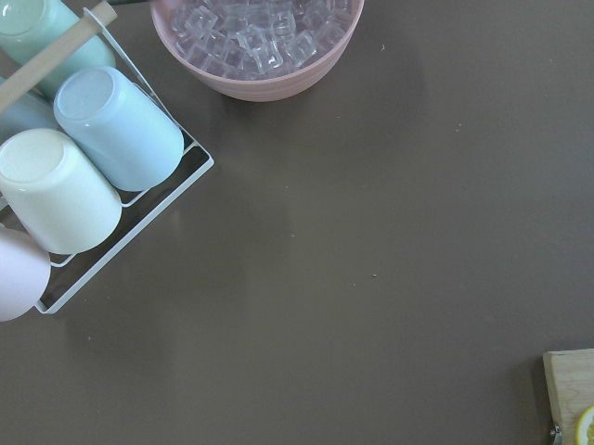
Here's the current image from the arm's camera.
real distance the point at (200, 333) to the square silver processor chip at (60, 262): not in view
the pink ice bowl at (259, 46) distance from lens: 41.2 cm
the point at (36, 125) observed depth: 36.3 cm
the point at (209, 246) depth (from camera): 43.7 cm
